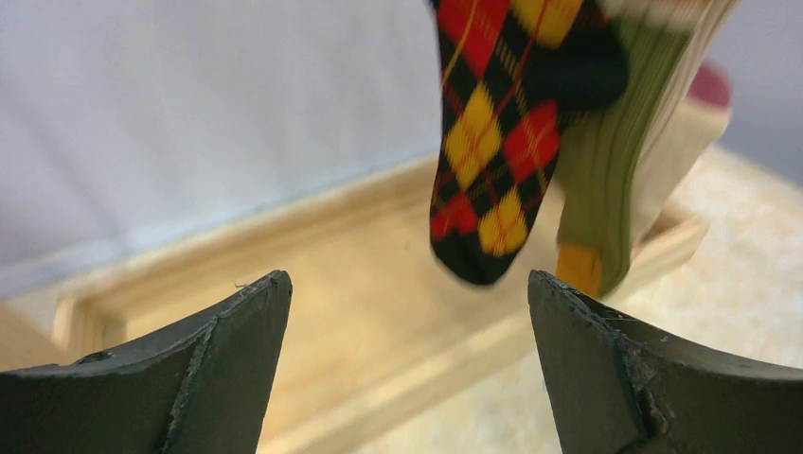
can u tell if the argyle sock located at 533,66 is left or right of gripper right
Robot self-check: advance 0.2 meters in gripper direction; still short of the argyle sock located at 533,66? No.
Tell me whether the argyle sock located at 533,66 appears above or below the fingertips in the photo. Above.
